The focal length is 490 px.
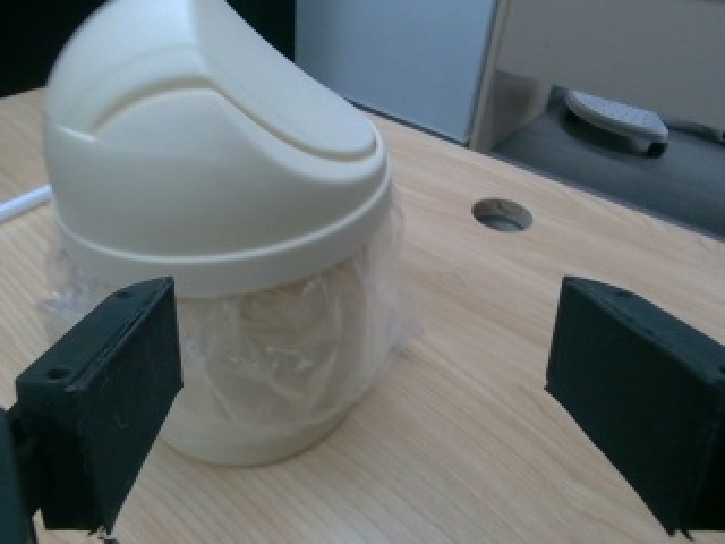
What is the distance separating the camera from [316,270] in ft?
0.53

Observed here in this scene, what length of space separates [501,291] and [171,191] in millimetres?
261

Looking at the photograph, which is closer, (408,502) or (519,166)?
(408,502)

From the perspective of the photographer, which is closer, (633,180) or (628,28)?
(628,28)

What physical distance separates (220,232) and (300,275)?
0.03 m

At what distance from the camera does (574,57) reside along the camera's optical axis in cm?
134.0

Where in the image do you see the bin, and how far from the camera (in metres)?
[218, 239], 0.145 metres

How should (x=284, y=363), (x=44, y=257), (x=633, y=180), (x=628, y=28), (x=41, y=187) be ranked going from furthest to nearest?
(x=633, y=180) → (x=628, y=28) → (x=41, y=187) → (x=44, y=257) → (x=284, y=363)

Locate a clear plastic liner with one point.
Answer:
(320, 329)

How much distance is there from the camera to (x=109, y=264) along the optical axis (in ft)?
0.49

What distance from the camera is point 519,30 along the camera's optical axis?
4.568 feet

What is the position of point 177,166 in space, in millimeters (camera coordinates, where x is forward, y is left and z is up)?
(135, 52, 30)

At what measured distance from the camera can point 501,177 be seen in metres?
0.46

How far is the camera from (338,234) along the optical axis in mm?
164

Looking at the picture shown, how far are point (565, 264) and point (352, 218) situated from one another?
0.26 m

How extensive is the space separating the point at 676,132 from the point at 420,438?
6.785 feet

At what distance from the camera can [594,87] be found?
52.94 inches

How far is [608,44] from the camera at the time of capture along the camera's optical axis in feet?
4.18

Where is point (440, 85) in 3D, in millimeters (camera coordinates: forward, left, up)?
(1604, -248, 601)
